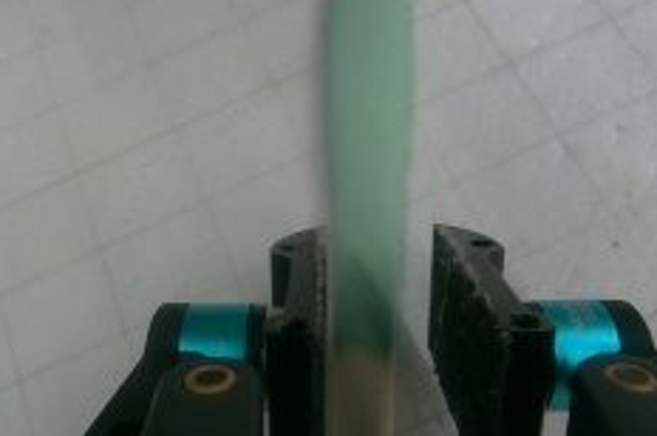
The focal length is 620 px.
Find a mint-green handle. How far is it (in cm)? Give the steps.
Position in the image: (369, 52)
Opposite edges: (327, 135), (409, 135)
Span in pixels = 409 − 327 = 82 px
Physical span ≈ 1.7 cm
Depth = focal length × physical span / span in pixels = 620 × 1.7 / 82 = 12.9 cm
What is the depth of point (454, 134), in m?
0.13
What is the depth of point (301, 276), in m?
0.08
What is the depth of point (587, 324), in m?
0.07
